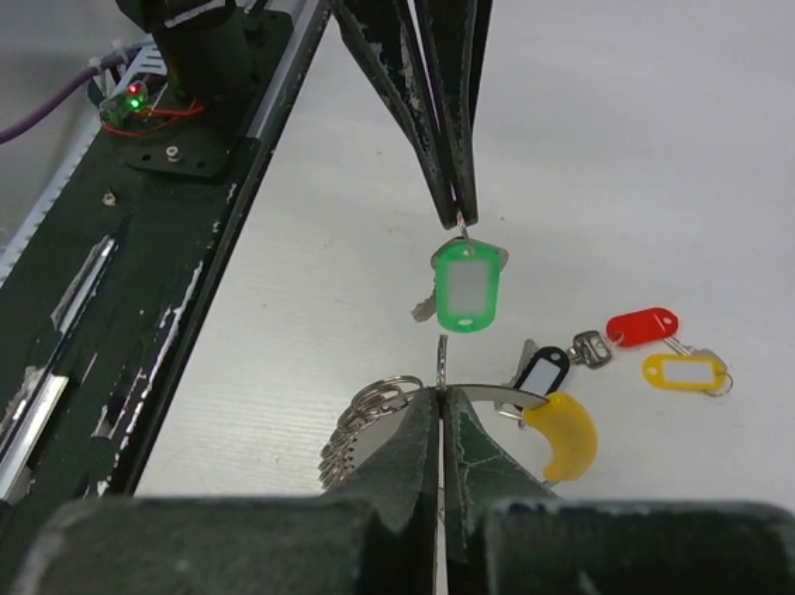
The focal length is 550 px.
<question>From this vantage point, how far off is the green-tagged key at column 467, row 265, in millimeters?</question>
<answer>Looks like 180 millimeters.</answer>
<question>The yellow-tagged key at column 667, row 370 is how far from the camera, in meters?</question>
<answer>Looks like 0.33 meters.</answer>
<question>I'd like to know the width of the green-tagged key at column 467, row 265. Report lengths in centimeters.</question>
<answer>It measures about 2 centimeters.</answer>
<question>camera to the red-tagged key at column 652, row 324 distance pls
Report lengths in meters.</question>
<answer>Depth: 0.34 meters.</answer>
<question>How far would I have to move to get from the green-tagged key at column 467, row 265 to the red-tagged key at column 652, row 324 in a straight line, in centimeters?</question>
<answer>Roughly 20 centimeters.</answer>
